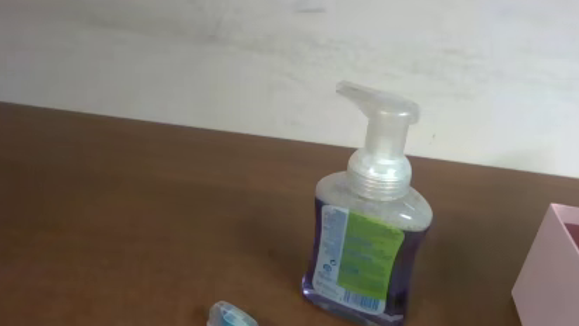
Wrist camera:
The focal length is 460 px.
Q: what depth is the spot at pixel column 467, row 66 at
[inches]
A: About 22.3 inches
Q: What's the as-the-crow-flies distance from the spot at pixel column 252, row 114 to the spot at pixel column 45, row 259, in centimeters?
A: About 32.5 centimeters
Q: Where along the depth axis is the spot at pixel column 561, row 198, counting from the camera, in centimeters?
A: About 54.7 centimeters
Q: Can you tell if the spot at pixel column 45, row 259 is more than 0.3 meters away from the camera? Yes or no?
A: Yes
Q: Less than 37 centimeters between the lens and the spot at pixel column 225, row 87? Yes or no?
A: No
